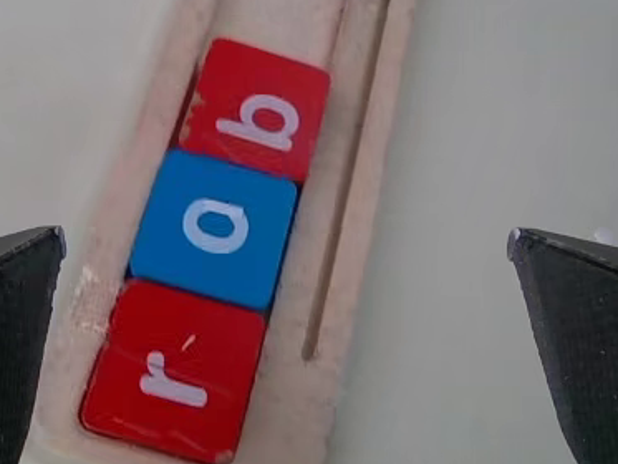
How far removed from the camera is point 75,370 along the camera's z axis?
130 mm

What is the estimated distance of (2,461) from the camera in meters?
0.074

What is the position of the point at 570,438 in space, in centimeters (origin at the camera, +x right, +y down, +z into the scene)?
(3.4, 2.7, 9.1)

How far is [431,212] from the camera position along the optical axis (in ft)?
0.543

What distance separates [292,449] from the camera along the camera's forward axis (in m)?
0.136

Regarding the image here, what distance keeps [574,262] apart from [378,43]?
9.8 cm

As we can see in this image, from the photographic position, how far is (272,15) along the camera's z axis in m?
0.165

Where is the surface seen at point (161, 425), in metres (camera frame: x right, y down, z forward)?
(-0.029, 0.038, 0.127)

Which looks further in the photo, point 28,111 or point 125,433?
point 28,111

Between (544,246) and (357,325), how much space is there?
0.063 meters

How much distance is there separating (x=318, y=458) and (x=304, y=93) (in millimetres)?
82

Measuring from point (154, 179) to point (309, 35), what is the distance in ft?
0.184

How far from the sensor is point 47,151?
15.1cm

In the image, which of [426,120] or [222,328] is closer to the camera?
[222,328]

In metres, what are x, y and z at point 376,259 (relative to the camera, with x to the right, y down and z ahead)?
(0.016, 0.006, 0.159)

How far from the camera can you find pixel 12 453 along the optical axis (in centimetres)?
7.7

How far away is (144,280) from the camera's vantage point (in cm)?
13.6

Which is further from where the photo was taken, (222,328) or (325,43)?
(325,43)

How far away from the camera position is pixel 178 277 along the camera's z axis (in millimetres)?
137
